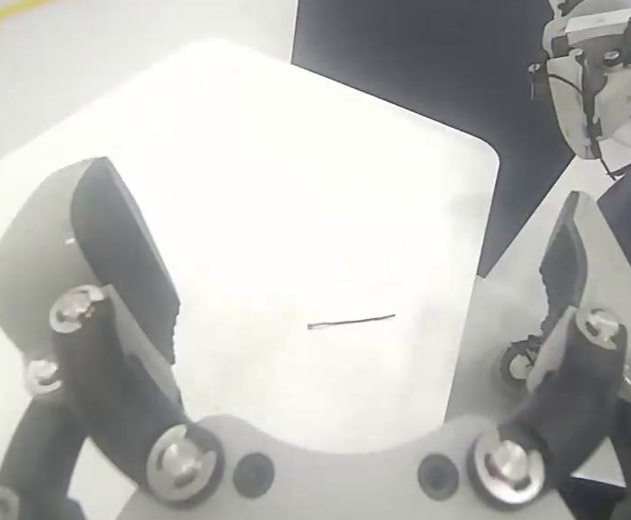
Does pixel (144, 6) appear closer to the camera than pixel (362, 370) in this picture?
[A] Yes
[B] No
B
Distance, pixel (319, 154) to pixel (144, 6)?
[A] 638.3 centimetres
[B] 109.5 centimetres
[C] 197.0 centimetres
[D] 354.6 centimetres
C
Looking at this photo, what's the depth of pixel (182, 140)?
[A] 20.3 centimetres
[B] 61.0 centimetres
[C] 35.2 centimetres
B
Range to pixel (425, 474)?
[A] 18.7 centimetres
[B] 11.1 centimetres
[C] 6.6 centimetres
C
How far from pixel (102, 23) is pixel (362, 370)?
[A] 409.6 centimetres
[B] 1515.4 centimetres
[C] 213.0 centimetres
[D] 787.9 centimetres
C
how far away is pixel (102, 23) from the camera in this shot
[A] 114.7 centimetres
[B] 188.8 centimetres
B
